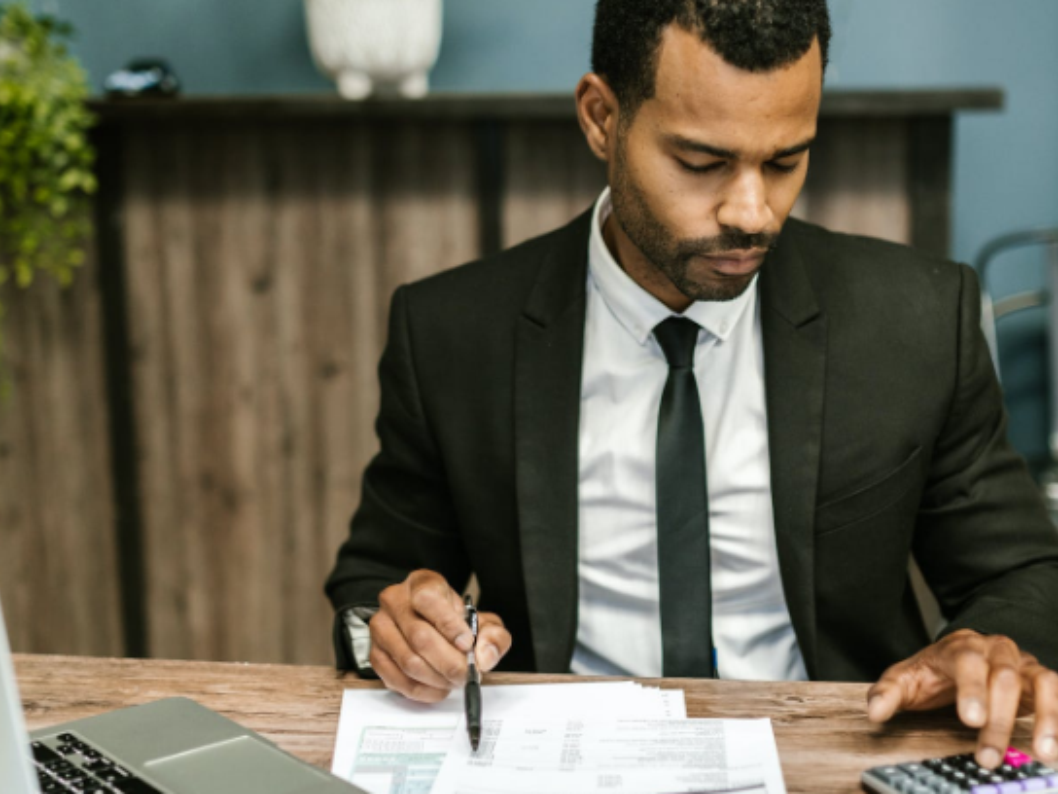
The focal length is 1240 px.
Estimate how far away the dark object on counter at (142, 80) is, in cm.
248.8
